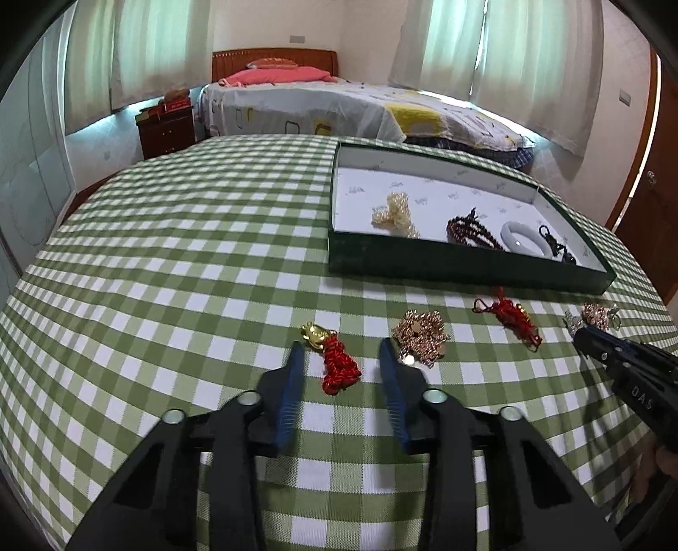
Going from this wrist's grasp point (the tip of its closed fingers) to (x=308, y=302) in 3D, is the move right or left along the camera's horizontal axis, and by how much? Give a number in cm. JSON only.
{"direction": "left", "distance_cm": 2.1}

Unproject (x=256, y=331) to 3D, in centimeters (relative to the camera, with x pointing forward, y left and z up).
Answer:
(14.2, 4.9, -2.7)

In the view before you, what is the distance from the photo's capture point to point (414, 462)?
0.097 m

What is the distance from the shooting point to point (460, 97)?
4.584 ft

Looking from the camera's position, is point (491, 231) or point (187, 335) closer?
point (187, 335)

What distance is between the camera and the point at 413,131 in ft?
1.919

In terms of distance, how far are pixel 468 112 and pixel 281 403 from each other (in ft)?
5.127

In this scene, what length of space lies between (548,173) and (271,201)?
1886 mm

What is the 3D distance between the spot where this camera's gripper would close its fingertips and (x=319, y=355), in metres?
0.014

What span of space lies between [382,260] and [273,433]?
5.06 inches

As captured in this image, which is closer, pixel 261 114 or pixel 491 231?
pixel 491 231

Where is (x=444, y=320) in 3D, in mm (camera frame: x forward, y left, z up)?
(160, -67, -24)

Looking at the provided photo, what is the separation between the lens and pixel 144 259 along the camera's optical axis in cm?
17.4

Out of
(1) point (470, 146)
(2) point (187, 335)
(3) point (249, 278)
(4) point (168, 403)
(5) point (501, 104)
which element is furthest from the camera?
(5) point (501, 104)

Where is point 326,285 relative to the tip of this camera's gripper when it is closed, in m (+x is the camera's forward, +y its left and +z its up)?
(0.042, 0.010, 0.033)

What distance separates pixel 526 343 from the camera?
0.488 feet

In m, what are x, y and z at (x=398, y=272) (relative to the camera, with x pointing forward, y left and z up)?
(0.177, -0.038, 0.008)

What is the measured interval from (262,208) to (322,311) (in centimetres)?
13.5

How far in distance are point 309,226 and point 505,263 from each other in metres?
0.163

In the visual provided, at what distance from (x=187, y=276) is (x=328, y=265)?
0.104m

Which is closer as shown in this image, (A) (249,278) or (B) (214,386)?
(B) (214,386)

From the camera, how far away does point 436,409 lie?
7.0 centimetres

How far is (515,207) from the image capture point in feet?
1.024

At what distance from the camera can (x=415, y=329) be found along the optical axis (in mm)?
144

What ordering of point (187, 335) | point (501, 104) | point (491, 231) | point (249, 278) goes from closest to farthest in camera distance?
point (187, 335) → point (249, 278) → point (491, 231) → point (501, 104)

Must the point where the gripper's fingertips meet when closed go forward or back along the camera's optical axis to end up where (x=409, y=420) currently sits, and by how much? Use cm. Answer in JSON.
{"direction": "back", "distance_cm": 6.1}

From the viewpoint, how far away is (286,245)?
19.9cm
